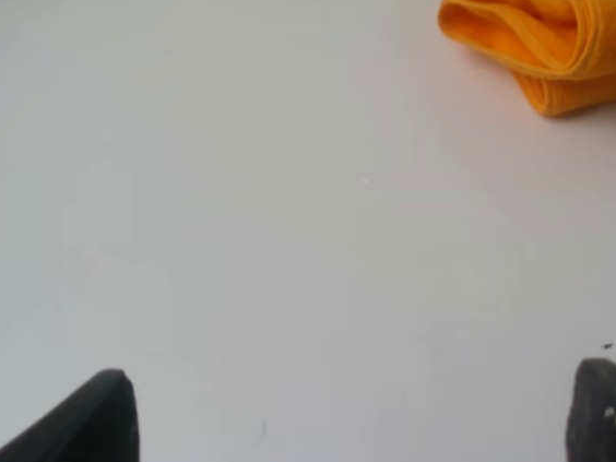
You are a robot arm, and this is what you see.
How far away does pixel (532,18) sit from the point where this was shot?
18.2 inches

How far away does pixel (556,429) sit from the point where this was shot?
14.3 inches

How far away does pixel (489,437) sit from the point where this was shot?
14.4 inches

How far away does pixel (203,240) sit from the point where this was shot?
18.1 inches

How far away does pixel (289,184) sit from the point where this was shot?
18.9 inches

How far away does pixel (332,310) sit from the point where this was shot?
16.5 inches

